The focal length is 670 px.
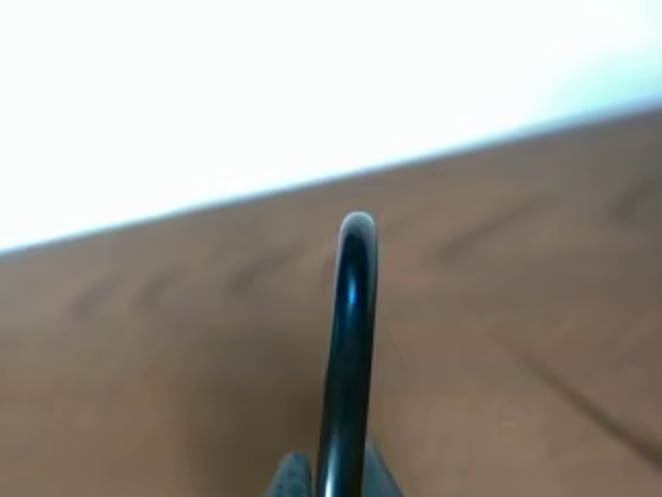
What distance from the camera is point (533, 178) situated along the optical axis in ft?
1.825

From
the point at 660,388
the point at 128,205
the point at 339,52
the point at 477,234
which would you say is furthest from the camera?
the point at 128,205

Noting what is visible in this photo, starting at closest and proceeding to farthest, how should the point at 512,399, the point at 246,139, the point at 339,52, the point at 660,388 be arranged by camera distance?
the point at 660,388
the point at 512,399
the point at 339,52
the point at 246,139

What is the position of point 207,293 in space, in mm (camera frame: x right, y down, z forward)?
(-119, 44, 640)

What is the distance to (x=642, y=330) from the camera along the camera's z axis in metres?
0.461

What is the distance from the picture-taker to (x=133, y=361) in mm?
636

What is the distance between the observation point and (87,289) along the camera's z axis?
0.714 meters

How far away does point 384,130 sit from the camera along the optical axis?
1.915ft

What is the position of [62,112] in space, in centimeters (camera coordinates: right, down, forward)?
(-23.8, -12.0, 59.1)

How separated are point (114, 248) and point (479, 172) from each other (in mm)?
398

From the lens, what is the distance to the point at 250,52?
51.8cm

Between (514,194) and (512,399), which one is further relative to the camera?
(514,194)

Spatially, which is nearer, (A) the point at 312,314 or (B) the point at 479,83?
(B) the point at 479,83

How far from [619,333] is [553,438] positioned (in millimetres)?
87

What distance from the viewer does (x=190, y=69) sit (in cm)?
53.7

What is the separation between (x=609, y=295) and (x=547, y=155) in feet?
0.451

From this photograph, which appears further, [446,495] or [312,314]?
[312,314]

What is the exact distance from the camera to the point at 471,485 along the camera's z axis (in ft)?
1.495

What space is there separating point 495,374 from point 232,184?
323mm

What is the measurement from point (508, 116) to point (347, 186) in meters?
0.158

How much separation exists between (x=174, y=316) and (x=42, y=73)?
24.6 cm

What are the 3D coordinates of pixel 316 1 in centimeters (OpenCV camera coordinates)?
(-1.0, -17.3, 47.5)

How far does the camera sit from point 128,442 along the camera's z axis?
592 millimetres
